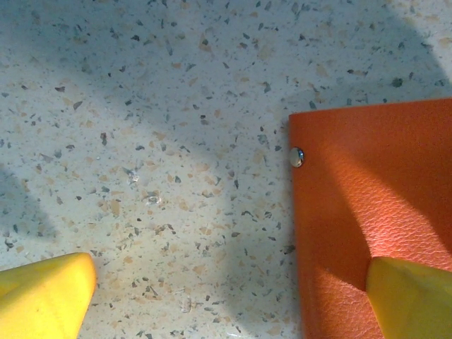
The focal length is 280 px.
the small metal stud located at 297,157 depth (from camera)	88 mm.
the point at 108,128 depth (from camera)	95 mm.
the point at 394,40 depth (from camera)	94 mm.
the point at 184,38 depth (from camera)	92 mm.
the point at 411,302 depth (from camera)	72 mm.
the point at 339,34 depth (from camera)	93 mm.
